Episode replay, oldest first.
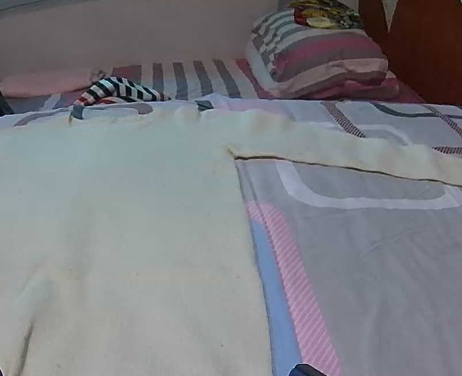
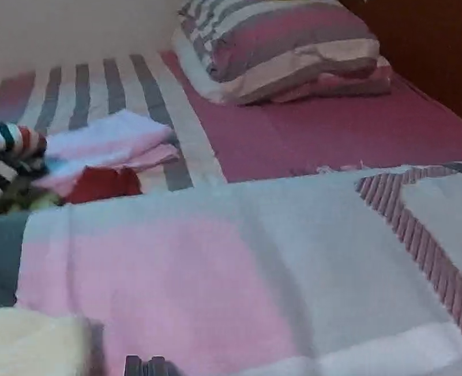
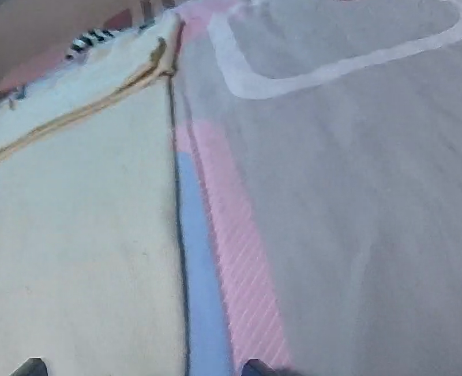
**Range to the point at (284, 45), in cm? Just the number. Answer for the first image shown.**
163.9

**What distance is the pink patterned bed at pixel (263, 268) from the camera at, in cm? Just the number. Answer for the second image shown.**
20.7

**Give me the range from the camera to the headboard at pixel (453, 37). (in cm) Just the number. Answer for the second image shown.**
99.1

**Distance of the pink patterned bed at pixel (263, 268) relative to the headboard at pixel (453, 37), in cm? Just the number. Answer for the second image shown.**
108.0

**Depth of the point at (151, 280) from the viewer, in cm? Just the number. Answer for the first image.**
34.8

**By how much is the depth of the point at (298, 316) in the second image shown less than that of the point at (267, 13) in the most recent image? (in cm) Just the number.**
27.4

